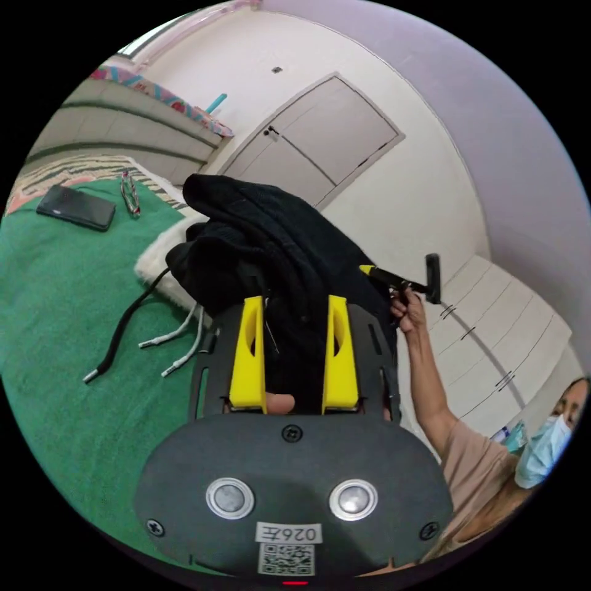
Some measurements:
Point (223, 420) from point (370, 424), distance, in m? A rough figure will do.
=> About 0.05 m.
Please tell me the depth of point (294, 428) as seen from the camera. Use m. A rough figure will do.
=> About 0.05 m from the camera.
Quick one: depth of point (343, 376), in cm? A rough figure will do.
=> I'd estimate 7 cm.
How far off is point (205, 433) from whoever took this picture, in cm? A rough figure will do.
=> Point (205, 433) sits about 4 cm away.
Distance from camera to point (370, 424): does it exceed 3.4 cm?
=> Yes
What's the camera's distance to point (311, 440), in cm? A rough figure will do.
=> Estimated at 4 cm.
